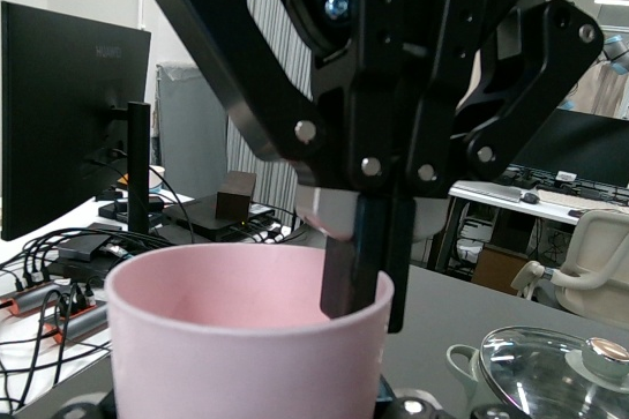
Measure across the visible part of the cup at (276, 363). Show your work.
True size ≈ 5.8 cm
Edges: (112, 363), (381, 363)
Size in pixels = 381 − 112 = 269 px
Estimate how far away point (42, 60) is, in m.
0.615
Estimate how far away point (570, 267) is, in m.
1.644
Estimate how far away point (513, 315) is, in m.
0.933
